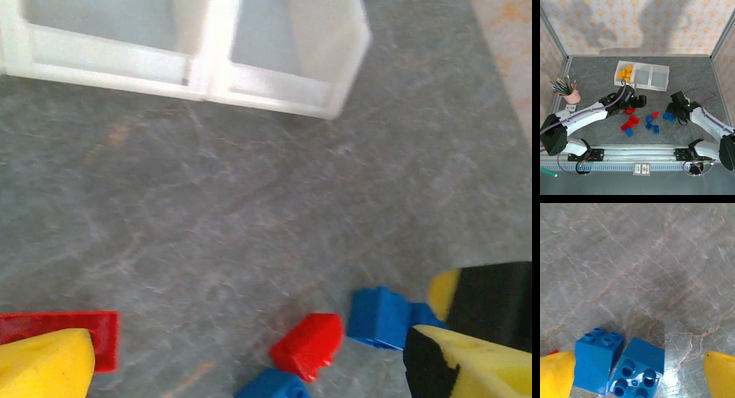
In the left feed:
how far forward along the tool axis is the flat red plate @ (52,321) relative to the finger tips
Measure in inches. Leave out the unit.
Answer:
2.8
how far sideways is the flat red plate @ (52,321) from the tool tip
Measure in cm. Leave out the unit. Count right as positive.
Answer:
-10.1
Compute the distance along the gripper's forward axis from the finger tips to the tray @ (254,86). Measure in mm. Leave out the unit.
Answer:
205
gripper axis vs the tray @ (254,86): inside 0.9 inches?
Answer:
No
